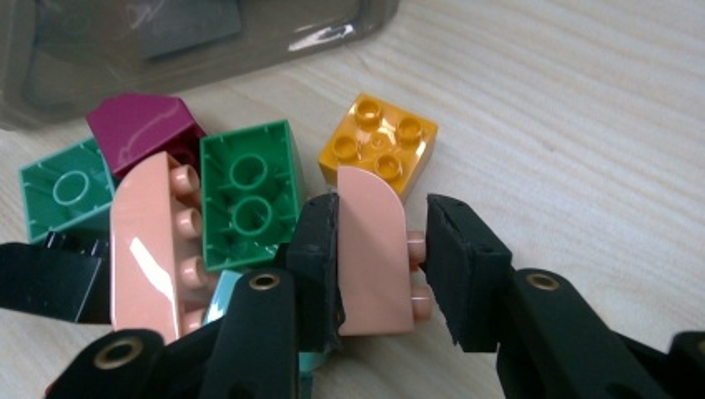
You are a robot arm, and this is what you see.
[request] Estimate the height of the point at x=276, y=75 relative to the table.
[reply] 0 mm
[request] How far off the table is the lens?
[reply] 129 mm
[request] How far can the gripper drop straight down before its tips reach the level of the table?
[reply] 22 mm
